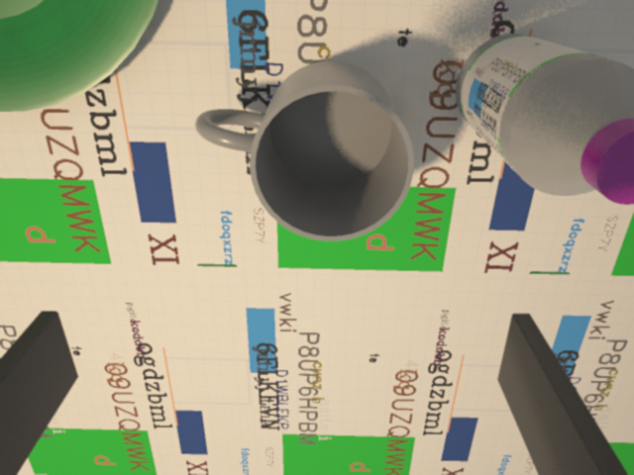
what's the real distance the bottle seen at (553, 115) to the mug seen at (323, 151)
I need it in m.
0.160 metres

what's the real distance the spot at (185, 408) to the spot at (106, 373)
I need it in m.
0.079 metres

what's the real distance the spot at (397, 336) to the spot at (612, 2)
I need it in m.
0.278 metres

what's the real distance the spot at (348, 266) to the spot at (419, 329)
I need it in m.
0.087 metres

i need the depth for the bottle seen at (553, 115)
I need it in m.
0.203 metres

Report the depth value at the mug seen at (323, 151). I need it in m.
0.332 metres

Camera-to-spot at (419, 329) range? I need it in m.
0.407 metres

